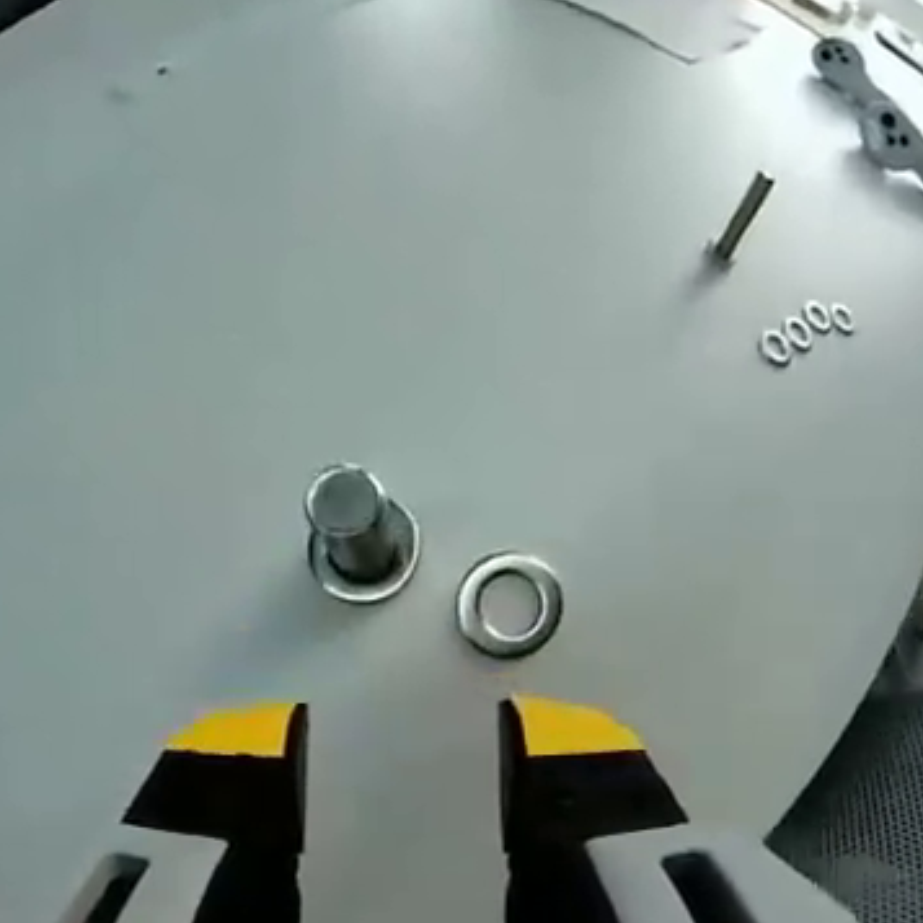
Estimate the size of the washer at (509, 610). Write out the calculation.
True size: about 3.7 cm
Opposite edges: (509, 551), (509, 657)
Apparent size = 657 - 551 = 106 px
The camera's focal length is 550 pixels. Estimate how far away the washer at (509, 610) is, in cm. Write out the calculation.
Distance from the camera = focal length * true size / apparent size = 550 * 3.7 / 106 = 19.2 cm
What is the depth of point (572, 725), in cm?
8.8
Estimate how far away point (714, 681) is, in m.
0.17
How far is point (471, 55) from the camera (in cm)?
31.0
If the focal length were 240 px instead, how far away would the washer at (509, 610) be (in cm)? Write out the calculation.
Distance from the camera = focal length * true size / apparent size = 240 * 3.7 / 106 = 8.4 cm
